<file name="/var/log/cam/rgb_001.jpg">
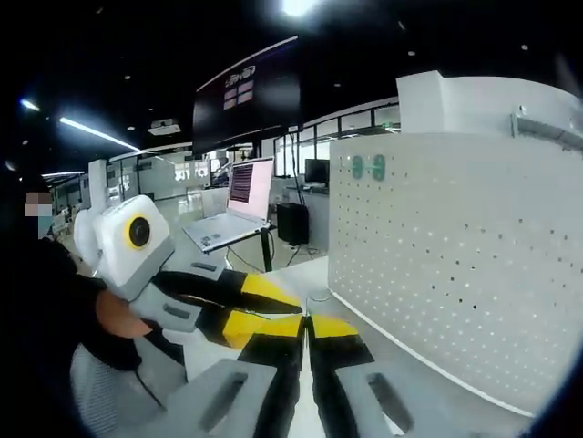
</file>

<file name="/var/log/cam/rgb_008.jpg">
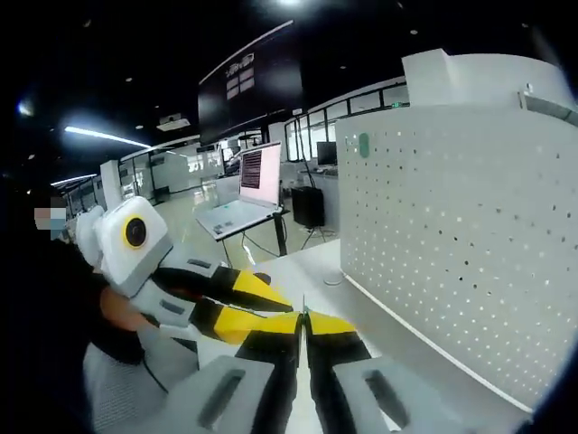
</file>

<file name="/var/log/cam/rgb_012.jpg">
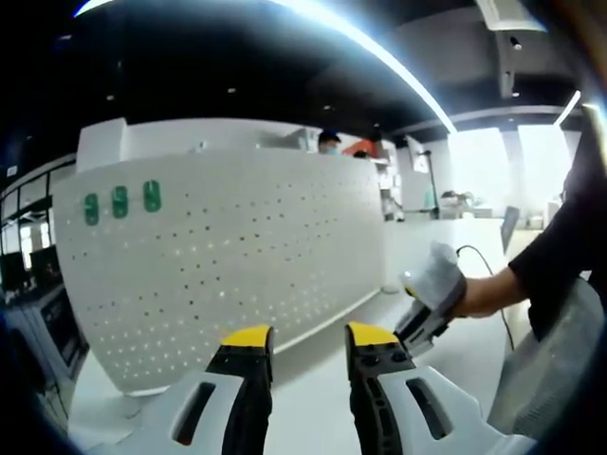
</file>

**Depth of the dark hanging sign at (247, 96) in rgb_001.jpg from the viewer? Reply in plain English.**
It's 52.9 centimeters away.

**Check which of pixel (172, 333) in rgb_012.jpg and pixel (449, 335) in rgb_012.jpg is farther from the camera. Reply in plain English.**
I think pixel (449, 335) in rgb_012.jpg.

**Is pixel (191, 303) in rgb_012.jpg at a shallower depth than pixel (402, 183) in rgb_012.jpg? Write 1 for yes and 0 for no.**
1

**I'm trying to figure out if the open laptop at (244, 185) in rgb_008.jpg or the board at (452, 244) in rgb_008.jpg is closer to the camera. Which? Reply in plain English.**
Going with the board.

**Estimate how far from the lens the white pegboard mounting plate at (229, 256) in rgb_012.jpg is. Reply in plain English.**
It's 28.9 centimeters away.

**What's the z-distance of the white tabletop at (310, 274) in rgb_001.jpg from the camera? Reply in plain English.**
Maybe 57.8 centimeters.

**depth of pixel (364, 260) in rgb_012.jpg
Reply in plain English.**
Estimated at 49.2 centimeters.

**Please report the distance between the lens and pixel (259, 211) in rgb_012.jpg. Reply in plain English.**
It's 31.9 centimeters away.

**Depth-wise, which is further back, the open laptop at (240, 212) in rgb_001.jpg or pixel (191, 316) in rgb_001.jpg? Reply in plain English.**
Probably the open laptop at (240, 212) in rgb_001.jpg.

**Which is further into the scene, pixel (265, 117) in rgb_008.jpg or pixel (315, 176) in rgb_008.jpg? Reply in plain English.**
Pixel (315, 176) in rgb_008.jpg, I'd say.

